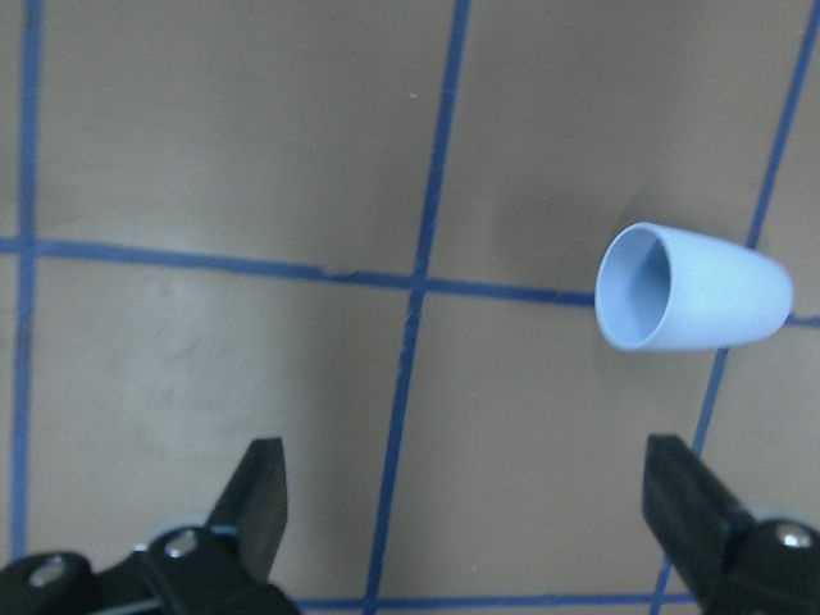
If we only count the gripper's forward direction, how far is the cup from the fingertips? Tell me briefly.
20 centimetres along the approach axis.

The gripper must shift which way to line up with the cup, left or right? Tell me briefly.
Going by the photo, right.

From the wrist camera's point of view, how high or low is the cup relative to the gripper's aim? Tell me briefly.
1 centimetre up relative to the gripper axis.

